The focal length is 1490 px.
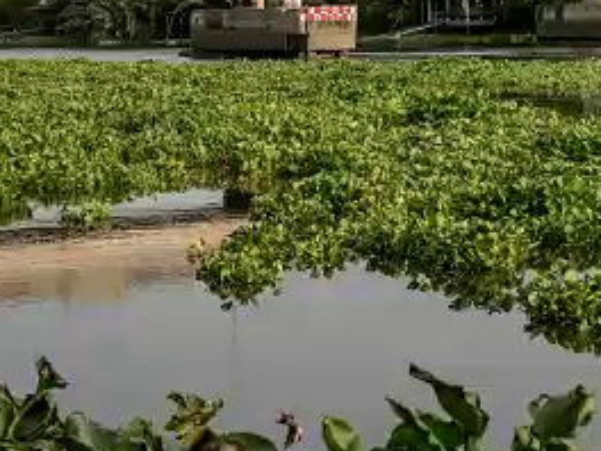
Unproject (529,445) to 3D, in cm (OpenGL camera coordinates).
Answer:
(42, -40, -276)

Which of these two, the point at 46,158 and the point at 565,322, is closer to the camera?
the point at 565,322

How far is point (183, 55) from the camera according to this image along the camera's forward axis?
53.0 meters

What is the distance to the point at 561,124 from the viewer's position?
1595cm

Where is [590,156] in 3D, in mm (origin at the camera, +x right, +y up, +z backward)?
(2402, 576, -12341)

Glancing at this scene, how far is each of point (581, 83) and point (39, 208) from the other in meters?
16.5

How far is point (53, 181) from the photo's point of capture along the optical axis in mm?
12875

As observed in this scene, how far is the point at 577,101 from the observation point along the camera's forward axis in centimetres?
2292

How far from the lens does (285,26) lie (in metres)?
48.6

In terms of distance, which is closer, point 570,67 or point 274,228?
point 274,228

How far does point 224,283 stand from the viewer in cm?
866

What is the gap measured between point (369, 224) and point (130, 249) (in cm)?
163

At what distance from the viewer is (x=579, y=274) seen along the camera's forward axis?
8.27 meters

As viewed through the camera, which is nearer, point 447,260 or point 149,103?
point 447,260

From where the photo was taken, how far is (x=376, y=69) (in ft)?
105

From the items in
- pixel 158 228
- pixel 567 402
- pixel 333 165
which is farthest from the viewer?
pixel 333 165

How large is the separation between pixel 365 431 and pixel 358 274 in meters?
3.21

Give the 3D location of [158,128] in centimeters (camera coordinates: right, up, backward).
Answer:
(-159, 108, -1657)

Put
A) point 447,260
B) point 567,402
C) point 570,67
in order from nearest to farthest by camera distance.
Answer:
point 567,402, point 447,260, point 570,67

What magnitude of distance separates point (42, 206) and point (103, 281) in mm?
3330

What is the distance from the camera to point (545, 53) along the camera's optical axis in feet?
157

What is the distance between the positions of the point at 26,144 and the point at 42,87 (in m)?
12.5

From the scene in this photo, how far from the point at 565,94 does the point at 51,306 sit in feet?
58.5
